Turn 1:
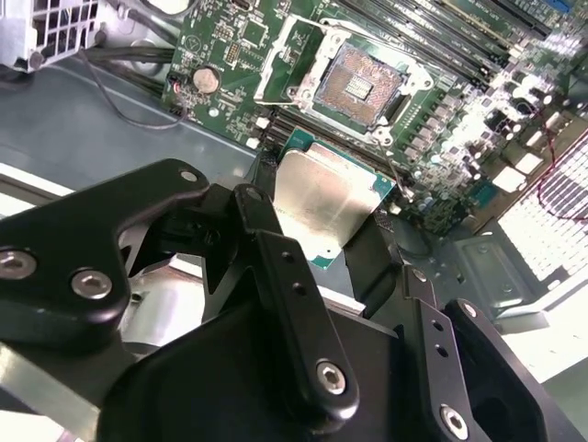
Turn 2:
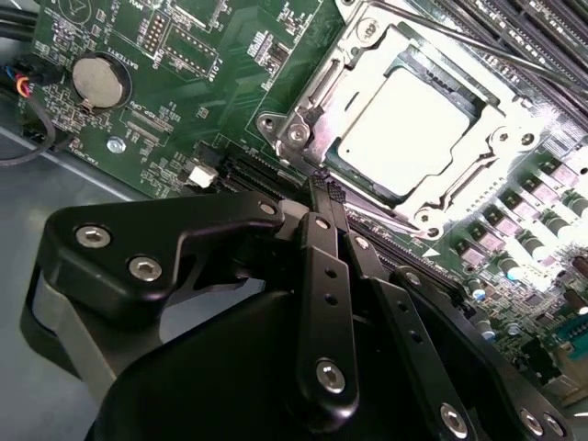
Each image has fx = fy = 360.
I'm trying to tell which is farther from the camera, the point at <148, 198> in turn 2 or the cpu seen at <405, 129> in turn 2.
point at <148, 198> in turn 2
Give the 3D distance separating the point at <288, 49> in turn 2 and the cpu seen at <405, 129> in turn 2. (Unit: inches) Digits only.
2.2
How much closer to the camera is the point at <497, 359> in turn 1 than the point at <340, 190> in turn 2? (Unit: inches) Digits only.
2.4
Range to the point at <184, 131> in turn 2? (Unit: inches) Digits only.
6.3
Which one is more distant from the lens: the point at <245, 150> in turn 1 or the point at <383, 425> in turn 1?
point at <245, 150> in turn 1
